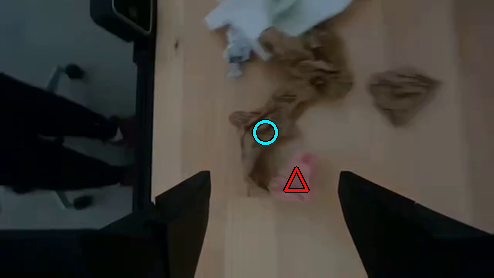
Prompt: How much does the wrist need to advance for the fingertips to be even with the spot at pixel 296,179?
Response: approximately 2.6 inches

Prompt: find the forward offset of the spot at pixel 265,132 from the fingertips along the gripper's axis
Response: approximately 3.8 inches

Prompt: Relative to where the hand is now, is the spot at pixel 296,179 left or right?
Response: right

